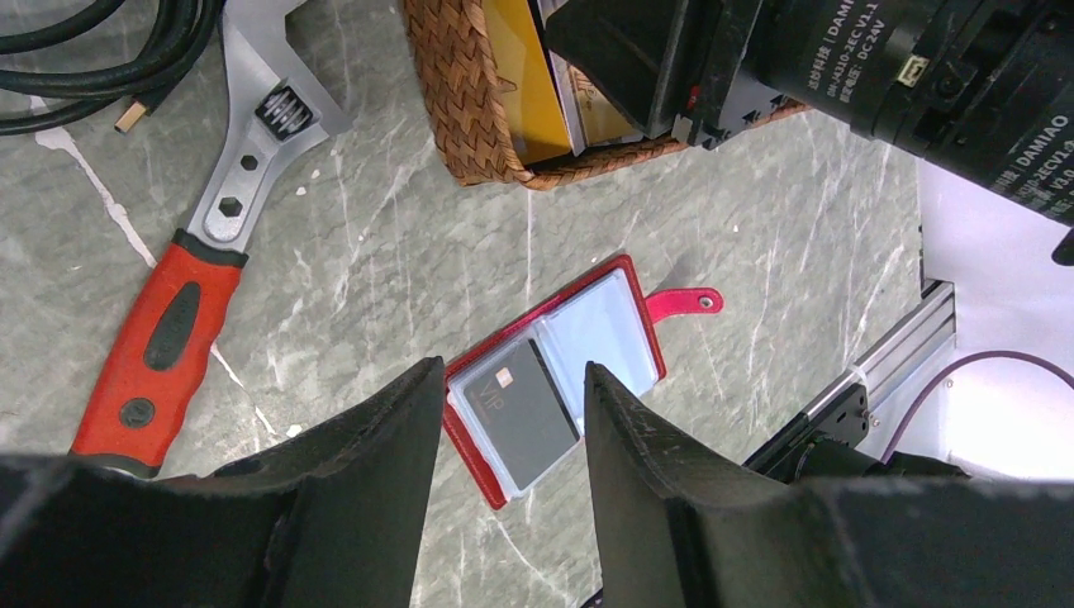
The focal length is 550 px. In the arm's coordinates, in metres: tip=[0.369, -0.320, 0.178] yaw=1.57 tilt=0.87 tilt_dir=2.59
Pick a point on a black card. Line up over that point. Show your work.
Black card: at (512, 395)
Where the gripper would land: (361, 292)
Error right in the picture: about 0.083 m
Error up in the picture: about -0.067 m
Picture right, in the arm's axes = (cos(yaw), sin(yaw)) = (cos(1.57), sin(1.57)) = (0.001, 1.000)
Picture up, in the arm's axes = (-sin(yaw), cos(yaw)) = (-1.000, 0.001)
Move = error right * picture right + error up * picture up = 0.083 * (0.001, 1.000) + (-0.067) * (-1.000, 0.001) = (0.067, 0.083) m
Goal = tip + move = (0.369, -0.320) + (0.067, 0.083) = (0.436, -0.237) m
Distance to move = sqrt(0.067^2 + 0.083^2) = 0.107 m
Lined up already (within 0.02 m)? 0.107 >= 0.02, so no
